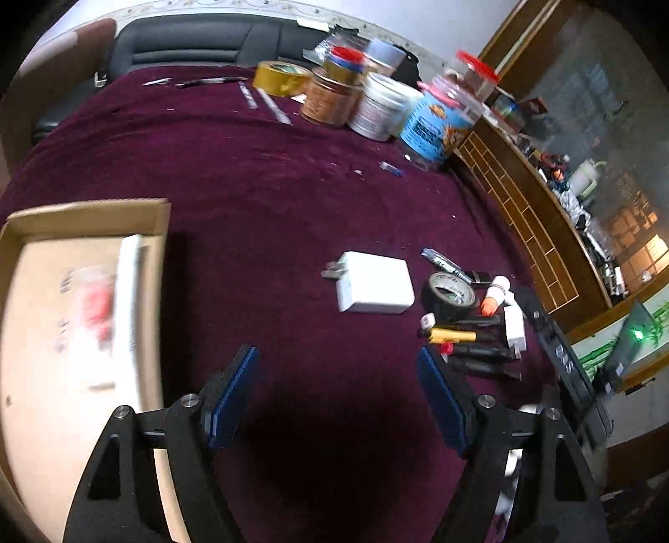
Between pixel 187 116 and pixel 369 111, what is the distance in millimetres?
276

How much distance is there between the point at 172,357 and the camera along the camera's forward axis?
0.14 m

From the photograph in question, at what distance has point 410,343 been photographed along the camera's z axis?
0.22 m

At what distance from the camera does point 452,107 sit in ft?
0.96

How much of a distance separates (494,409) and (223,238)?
0.696 feet

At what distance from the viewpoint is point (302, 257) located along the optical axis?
0.22 m

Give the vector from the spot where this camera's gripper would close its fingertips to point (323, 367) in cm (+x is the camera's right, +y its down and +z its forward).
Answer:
(-0.9, 2.7, 4.8)

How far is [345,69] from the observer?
10.65 inches

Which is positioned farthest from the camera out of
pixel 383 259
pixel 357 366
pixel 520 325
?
pixel 520 325

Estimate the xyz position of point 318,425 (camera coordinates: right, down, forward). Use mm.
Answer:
(-12, 98, 156)

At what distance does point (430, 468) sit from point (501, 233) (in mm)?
385

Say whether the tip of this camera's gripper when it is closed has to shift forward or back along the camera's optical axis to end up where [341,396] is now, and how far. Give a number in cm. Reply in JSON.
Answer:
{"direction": "forward", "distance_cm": 4.2}

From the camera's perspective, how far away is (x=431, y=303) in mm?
228

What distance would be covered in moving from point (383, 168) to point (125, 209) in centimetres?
32.5

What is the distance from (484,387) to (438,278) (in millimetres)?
131

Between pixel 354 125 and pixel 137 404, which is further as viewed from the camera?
pixel 354 125

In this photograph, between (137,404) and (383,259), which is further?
(383,259)

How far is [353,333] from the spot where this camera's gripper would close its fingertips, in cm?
7.3

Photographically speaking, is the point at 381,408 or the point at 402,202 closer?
the point at 381,408

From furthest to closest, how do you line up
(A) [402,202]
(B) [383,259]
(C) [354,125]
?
1. (C) [354,125]
2. (A) [402,202]
3. (B) [383,259]

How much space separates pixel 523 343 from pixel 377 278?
21.5 centimetres

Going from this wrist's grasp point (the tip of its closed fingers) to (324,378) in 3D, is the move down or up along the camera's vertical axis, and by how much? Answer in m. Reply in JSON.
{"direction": "down", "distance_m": 0.034}

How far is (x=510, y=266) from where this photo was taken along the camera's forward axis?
362mm

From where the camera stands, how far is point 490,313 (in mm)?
268

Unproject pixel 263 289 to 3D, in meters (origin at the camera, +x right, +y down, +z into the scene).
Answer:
(-0.055, 0.006, 0.191)

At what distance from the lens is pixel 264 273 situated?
7.78 inches

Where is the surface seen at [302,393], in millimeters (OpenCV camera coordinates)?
(-23, 77, 163)
